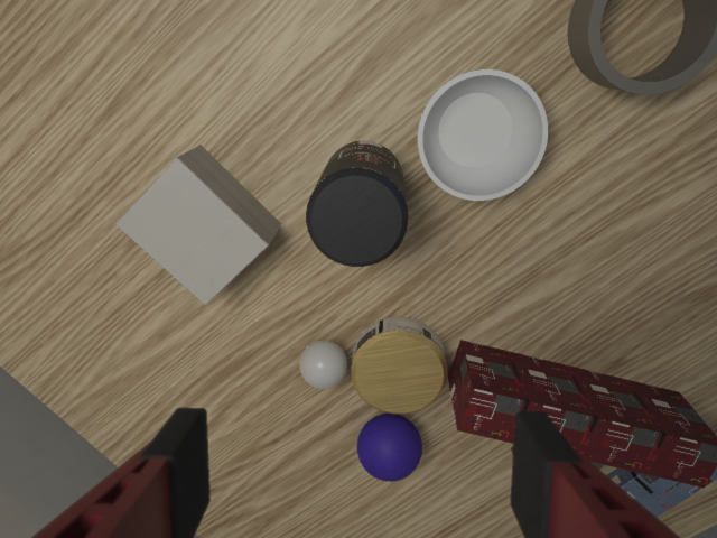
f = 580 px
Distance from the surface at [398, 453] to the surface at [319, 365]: 4.1 inches
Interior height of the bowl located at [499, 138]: 1.5 inches
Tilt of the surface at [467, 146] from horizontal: 0°
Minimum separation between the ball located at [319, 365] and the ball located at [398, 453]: 1.9 inches
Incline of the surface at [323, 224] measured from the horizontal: 0°
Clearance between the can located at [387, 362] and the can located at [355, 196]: 3.7 inches
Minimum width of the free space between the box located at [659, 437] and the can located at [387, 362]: 0.3 inches
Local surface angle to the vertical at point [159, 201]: 90°
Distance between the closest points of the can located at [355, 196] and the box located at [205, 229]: 1.9 inches
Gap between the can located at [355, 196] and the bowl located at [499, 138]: 0.7 inches
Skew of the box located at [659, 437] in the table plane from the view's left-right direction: 14°
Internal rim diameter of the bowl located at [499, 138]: 3.4 inches
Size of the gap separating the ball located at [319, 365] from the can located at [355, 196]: 4.4 inches
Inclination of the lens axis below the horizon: 69°
